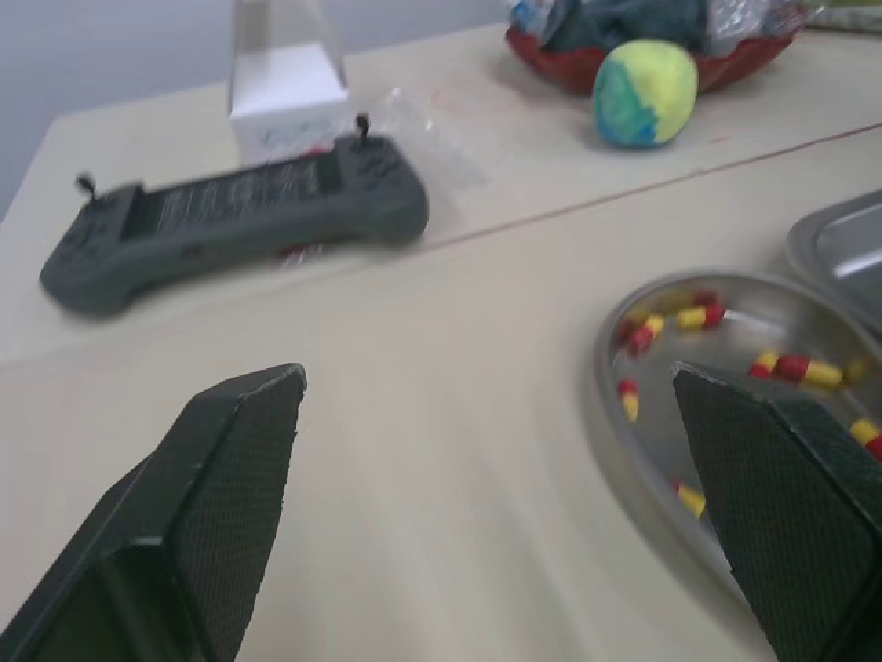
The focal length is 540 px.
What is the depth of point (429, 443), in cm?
21.8
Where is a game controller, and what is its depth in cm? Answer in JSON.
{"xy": [234, 222], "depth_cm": 30.1}
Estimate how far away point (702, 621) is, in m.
0.16
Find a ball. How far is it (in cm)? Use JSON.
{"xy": [644, 93], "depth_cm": 34.8}
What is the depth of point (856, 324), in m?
0.22
